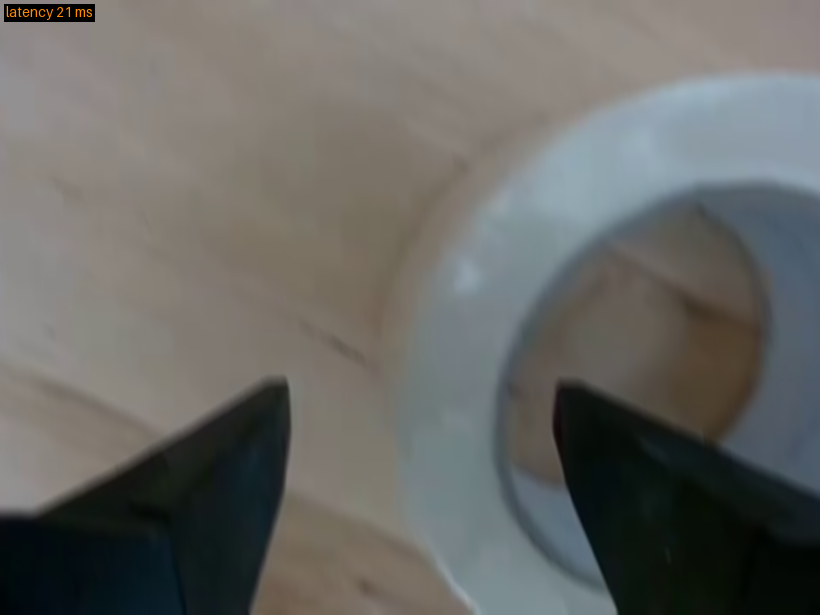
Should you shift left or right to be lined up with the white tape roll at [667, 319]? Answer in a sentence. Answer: With the gripper as reference, the white tape roll at [667, 319] sits to the right.
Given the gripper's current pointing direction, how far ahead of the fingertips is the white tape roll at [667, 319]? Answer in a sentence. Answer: The white tape roll at [667, 319] lies ahead of the gripper tips, along the gripper axis, by 1.2 in.
